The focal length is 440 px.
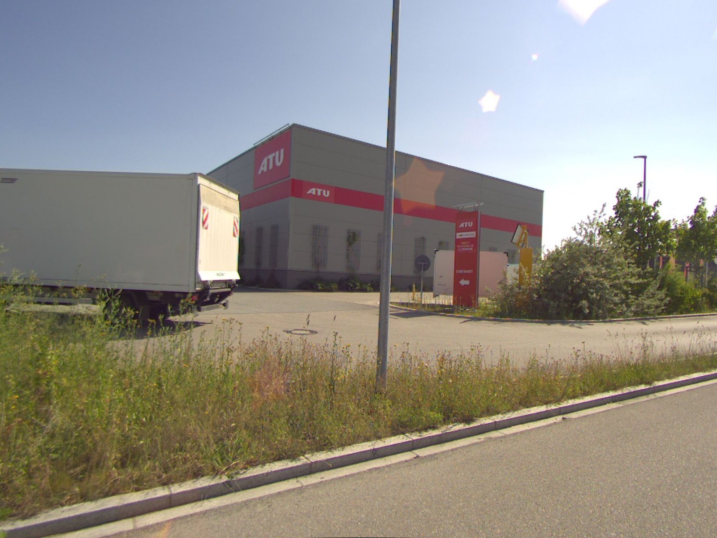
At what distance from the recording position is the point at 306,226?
26.2m

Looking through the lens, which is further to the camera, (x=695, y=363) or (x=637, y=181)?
(x=637, y=181)

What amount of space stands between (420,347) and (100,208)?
23.2 ft

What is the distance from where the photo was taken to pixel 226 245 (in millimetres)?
10365

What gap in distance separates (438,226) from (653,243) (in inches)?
623

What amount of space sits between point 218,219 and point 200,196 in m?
0.88

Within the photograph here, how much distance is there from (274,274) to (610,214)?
704 inches

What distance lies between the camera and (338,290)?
25.2m

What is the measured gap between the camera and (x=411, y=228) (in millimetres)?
30929

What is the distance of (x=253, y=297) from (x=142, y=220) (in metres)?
8.85

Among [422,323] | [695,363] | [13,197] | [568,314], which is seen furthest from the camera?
[568,314]

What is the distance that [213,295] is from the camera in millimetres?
10096

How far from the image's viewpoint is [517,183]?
38.0 m

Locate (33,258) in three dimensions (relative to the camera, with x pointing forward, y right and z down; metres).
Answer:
(9.27, -6.75, -0.21)

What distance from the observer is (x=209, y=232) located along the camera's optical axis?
9289 mm

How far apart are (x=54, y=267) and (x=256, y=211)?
20.5 metres

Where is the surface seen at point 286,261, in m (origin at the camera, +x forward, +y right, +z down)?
(25.48, -4.16, -0.41)

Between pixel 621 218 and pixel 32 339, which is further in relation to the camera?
pixel 621 218

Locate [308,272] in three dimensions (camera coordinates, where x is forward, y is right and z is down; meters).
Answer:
(26.18, -2.99, 0.19)

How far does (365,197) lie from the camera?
93.9 ft

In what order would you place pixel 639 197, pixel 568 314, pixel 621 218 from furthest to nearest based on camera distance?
pixel 639 197
pixel 621 218
pixel 568 314

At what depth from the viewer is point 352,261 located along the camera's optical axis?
92.1ft
